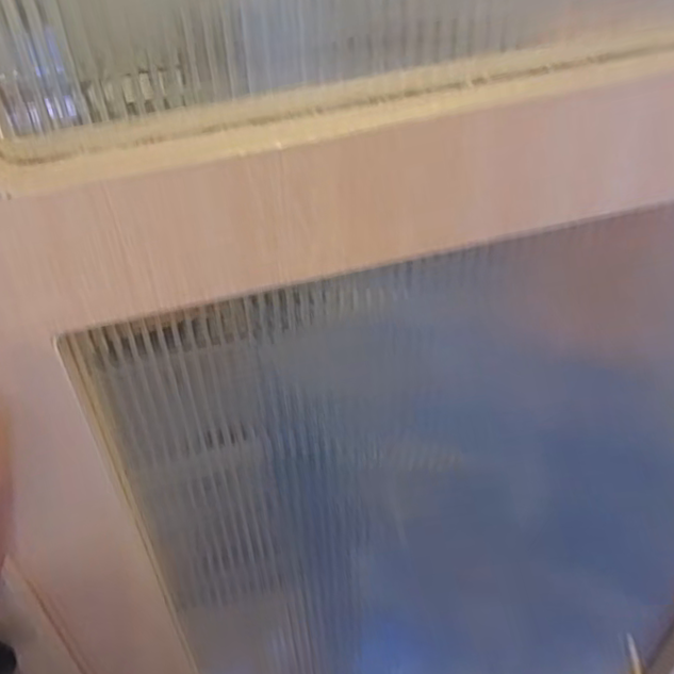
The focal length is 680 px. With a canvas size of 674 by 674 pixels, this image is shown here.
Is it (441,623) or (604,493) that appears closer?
(604,493)

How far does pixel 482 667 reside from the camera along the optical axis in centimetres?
148.7

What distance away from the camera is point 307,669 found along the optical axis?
152.6 cm

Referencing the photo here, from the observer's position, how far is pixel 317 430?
1587mm

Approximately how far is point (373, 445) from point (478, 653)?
1.656ft

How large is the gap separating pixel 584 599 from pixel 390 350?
638 millimetres

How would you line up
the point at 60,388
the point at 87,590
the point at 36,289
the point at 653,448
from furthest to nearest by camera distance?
the point at 653,448
the point at 87,590
the point at 60,388
the point at 36,289

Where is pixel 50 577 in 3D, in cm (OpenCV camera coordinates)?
(-13.3, 11.2, 30.1)

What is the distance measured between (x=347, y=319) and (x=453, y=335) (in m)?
0.219

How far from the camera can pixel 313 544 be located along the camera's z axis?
1598 millimetres

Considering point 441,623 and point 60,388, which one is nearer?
point 60,388

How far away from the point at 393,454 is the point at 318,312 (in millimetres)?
412

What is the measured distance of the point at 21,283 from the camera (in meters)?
0.214

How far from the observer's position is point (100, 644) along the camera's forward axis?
0.343 m

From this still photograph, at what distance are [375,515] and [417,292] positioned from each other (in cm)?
56.1

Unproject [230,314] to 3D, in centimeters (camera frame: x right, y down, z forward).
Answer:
(-21.4, -4.3, 134.9)

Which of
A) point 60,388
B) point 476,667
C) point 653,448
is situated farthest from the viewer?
point 476,667

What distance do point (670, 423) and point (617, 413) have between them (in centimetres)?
9.7

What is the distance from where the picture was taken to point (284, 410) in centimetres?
157.3

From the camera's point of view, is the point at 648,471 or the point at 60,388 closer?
the point at 60,388

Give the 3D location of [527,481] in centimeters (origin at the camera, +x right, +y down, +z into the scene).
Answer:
(40.0, 31.0, 146.9)

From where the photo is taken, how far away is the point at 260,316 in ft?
4.566

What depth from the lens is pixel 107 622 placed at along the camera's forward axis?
0.337 metres
